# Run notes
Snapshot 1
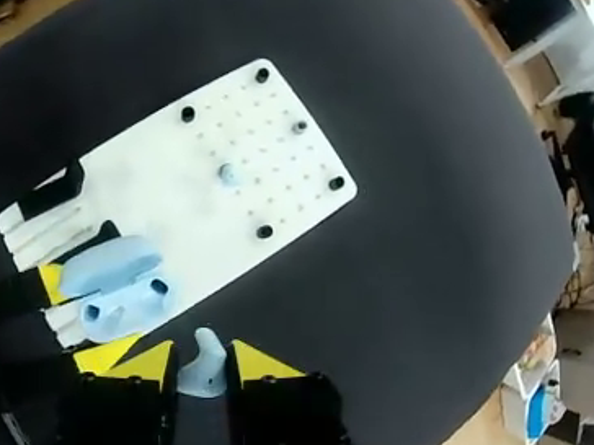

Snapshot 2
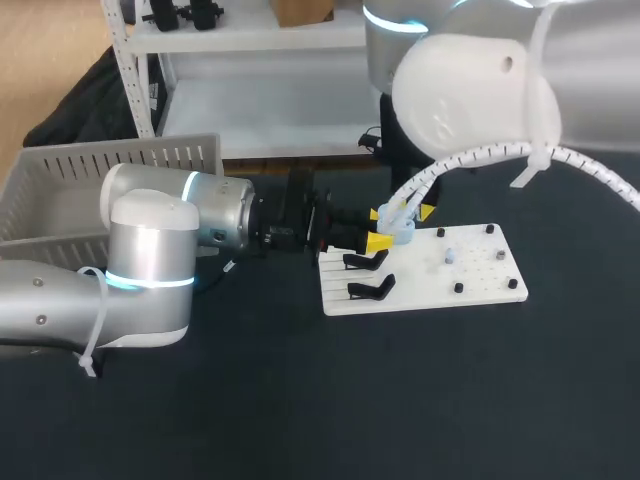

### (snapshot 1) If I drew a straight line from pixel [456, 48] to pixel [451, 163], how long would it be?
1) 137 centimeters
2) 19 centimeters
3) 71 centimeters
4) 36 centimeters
2

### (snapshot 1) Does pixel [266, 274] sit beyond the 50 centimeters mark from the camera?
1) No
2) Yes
1

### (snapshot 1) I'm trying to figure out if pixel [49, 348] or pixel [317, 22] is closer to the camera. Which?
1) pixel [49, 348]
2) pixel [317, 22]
1

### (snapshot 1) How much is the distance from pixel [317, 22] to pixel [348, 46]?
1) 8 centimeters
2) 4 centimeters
2

